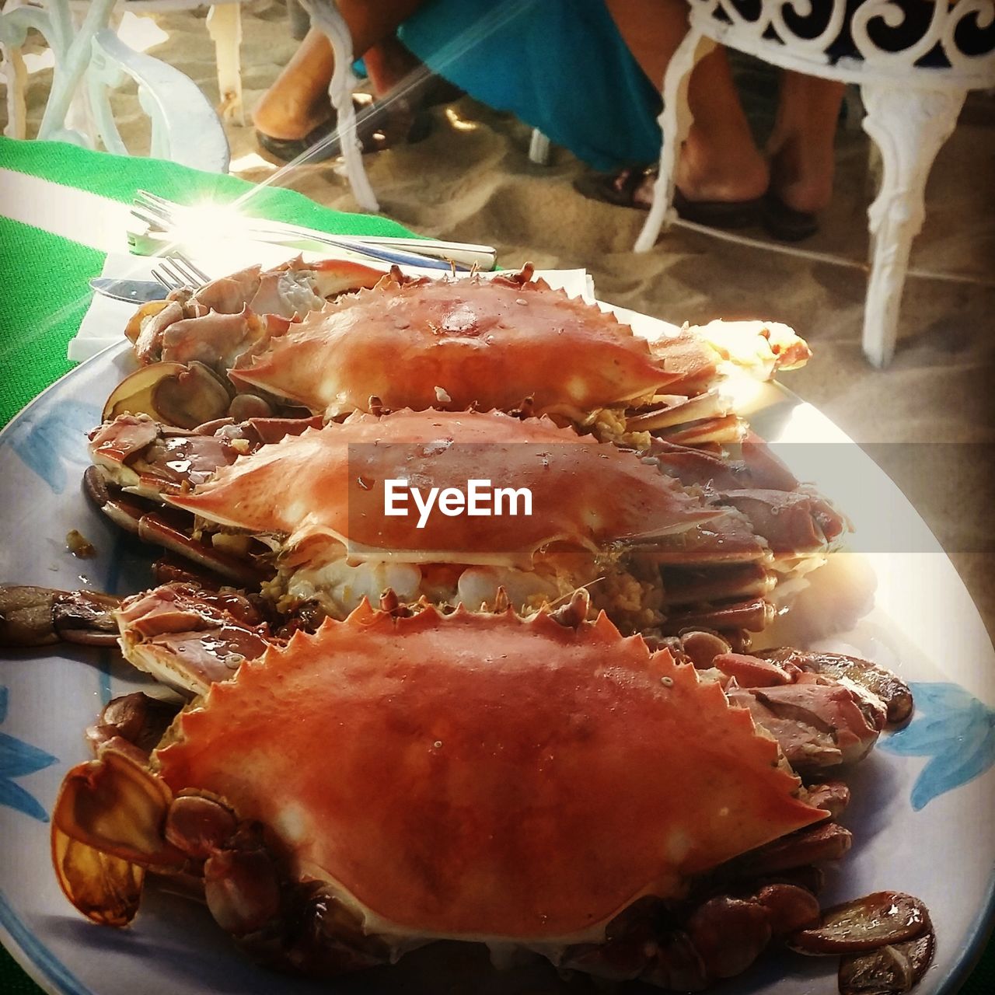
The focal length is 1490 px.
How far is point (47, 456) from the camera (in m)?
2.069
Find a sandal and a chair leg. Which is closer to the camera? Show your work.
Sandal: at (640, 198), depth ≈ 187.7 cm
Chair leg: at (899, 194), depth ≈ 169.8 cm
Depths: 169.8 < 187.7
Answer: chair leg
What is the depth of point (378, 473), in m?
1.745
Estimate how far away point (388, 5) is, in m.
1.759
